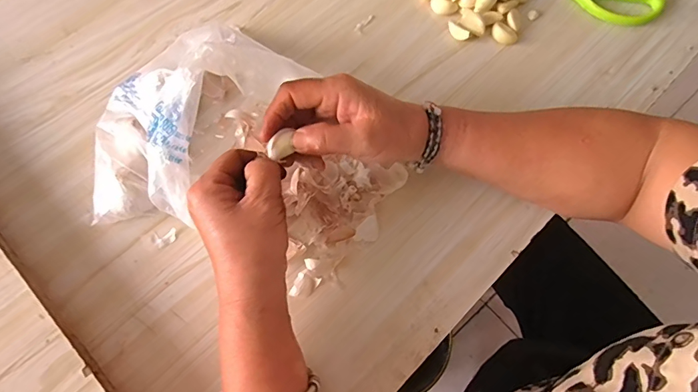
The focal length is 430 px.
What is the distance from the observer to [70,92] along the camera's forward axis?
43.8cm

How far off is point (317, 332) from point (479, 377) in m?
0.259

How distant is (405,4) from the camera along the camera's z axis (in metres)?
0.473

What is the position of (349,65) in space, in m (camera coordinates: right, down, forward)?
(0.000, -0.136, 0.447)

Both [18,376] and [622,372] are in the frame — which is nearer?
[622,372]

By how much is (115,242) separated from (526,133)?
0.364 m

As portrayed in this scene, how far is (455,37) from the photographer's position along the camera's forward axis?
45.3 cm

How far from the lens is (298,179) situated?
1.249 ft

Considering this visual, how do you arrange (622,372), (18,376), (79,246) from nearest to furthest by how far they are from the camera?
(622,372) → (18,376) → (79,246)

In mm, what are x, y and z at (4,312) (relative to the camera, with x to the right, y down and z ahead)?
(-260, 88, 330)

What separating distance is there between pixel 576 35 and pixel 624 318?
0.384m

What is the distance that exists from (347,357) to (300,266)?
3.35 inches

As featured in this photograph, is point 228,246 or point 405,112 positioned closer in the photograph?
point 228,246

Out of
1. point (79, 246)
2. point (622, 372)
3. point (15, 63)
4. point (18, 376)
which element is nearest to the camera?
point (622, 372)

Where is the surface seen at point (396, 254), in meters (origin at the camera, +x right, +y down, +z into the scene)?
(0.042, 0.051, 0.374)

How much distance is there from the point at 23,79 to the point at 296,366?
40.3 cm

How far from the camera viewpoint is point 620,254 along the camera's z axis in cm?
57.9

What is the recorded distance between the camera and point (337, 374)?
1.131ft

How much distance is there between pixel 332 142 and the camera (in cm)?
30.8

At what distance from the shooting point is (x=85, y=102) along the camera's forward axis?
43.4cm

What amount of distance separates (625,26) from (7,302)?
63.1 cm

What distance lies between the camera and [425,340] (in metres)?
0.351

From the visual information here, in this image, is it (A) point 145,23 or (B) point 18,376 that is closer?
(B) point 18,376
